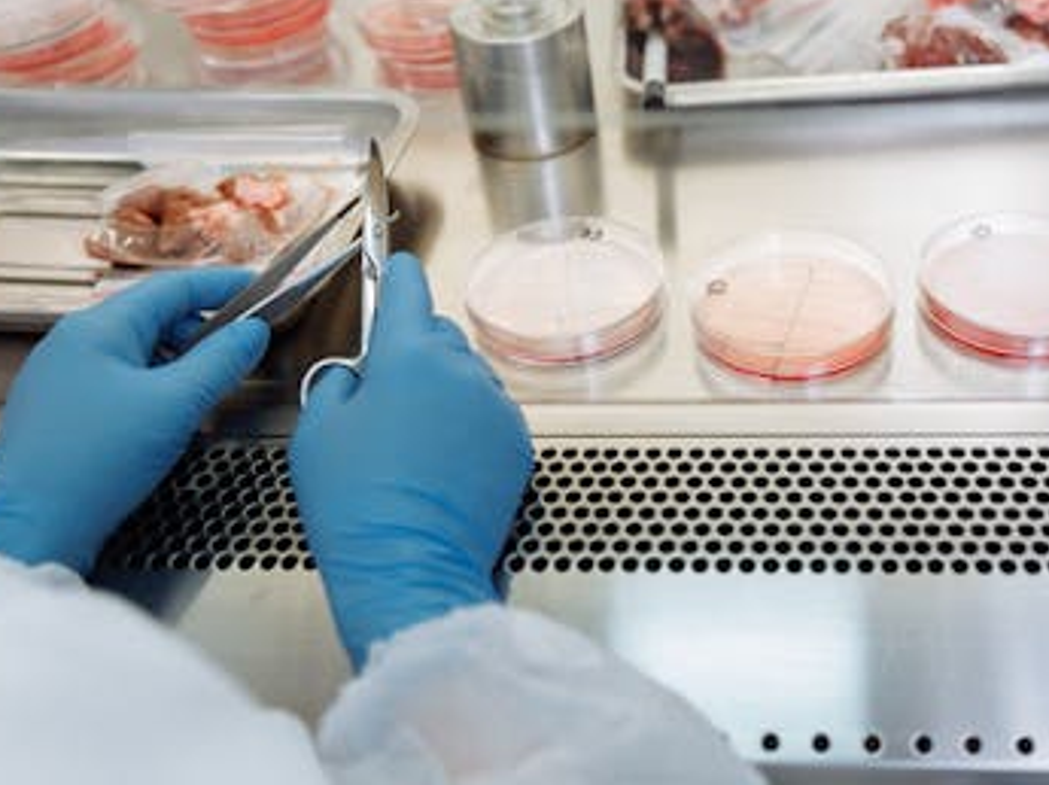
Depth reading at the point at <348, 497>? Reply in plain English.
Around 66.9 cm.

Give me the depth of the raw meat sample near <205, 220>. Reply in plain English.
81.6 cm, roughly.

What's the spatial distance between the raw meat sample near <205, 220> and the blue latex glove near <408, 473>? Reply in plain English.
approx 20.7 cm

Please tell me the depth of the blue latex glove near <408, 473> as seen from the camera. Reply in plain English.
The depth is 67.5 cm.

